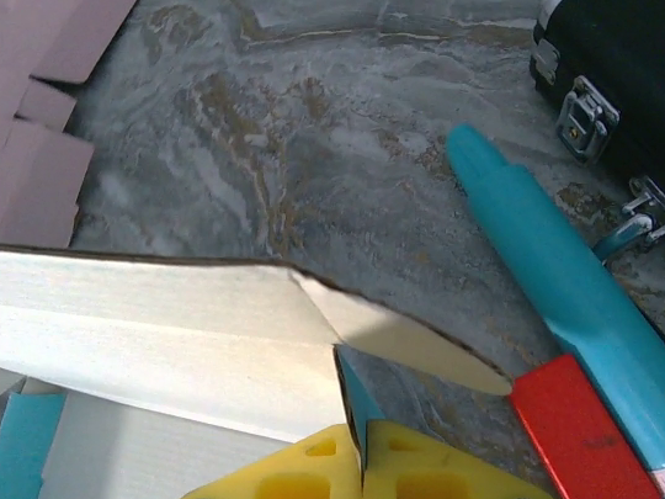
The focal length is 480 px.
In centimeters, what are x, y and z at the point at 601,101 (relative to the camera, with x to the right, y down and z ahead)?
(10.9, -6.0, 19.0)

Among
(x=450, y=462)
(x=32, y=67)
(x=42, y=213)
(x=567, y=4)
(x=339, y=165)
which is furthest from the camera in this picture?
(x=32, y=67)

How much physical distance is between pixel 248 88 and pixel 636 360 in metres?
0.256

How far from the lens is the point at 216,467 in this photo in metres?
0.226

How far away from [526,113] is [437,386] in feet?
0.487

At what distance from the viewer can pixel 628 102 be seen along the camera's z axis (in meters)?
0.180

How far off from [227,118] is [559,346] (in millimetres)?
227

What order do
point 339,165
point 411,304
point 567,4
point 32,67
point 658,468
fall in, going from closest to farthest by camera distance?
point 658,468
point 567,4
point 411,304
point 339,165
point 32,67

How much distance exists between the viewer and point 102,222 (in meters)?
0.302

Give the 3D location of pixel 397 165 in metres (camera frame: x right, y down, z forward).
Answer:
(0.035, -0.045, 0.261)

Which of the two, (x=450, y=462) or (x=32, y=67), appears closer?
(x=450, y=462)

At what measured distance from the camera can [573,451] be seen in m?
0.171

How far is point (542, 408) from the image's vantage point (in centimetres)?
17.8

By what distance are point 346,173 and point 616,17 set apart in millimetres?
141

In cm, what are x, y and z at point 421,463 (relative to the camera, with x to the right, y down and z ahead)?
(1.4, 3.3, 7.2)

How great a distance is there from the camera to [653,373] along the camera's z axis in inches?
6.56

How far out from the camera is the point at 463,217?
9.51 inches

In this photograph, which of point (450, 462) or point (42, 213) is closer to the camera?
point (450, 462)

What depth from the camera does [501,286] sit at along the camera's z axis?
22.6cm

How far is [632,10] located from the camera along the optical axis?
0.182 meters

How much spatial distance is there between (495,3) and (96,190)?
0.877 ft

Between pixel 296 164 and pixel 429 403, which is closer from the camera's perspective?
pixel 429 403

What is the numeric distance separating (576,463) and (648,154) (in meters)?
0.122
